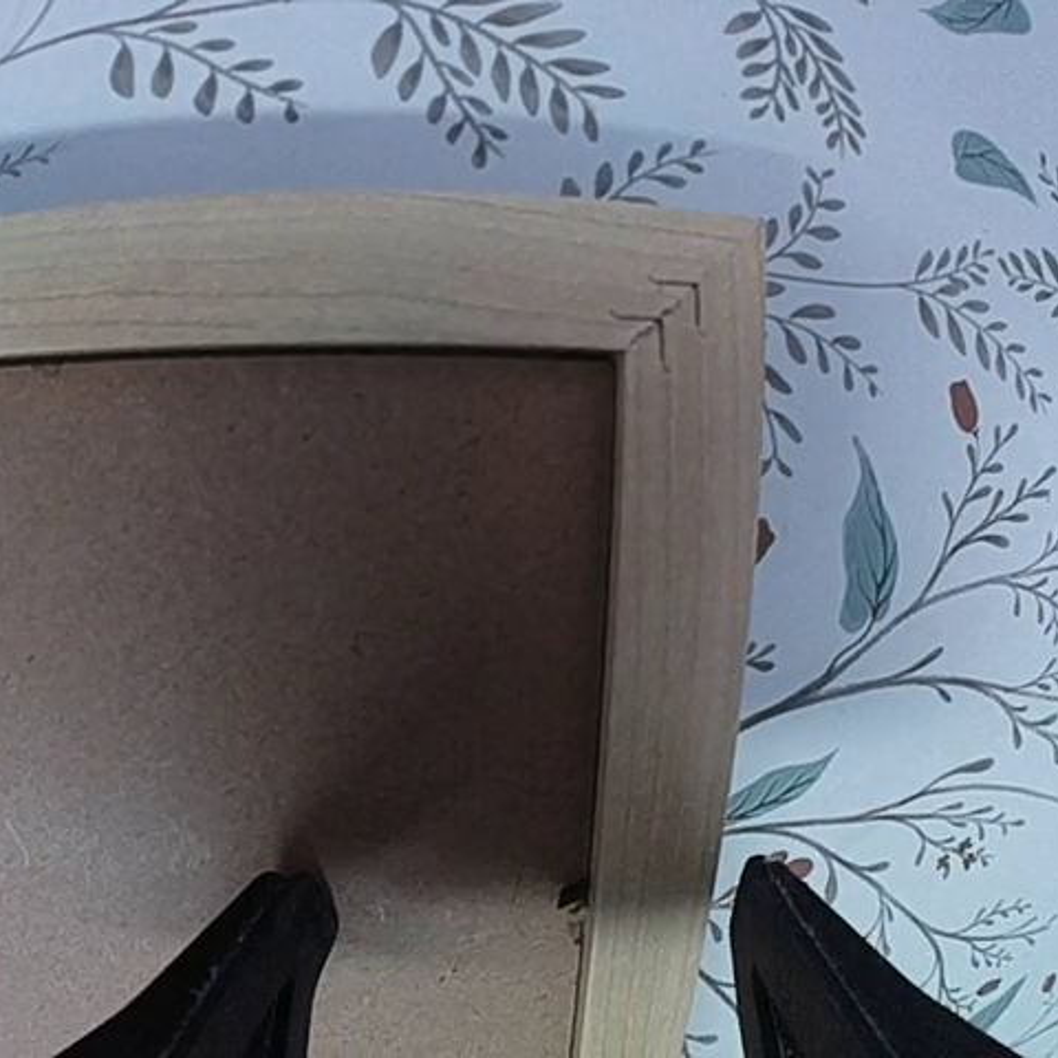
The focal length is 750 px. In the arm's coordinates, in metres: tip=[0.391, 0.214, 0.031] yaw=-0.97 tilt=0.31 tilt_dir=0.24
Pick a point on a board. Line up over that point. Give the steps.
Board: pixel (199, 640)
Where the gripper would land: (518, 893)
Error right in the image ≈ -0.039 m
Error up in the image ≈ 0.039 m
Image right, in the arm's axes = (cos(yaw), sin(yaw)) = (cos(-0.97), sin(-0.97)) = (0.565, -0.825)
Image up, in the arm's axes = (-sin(yaw), cos(yaw)) = (0.825, 0.565)
Move = error right × image right + error up × image up = -0.039 × (0.565, -0.825) + 0.039 × (0.825, 0.565) = (0.010, 0.054) m
Target = tip + move = (0.391, 0.214) + (0.010, 0.054) = (0.401, 0.268) m
Distance to move = √(0.010² + 0.054²) = 0.055 m
Already lined up (within 0.02 m)? 0.055 ≥ 0.02, so no
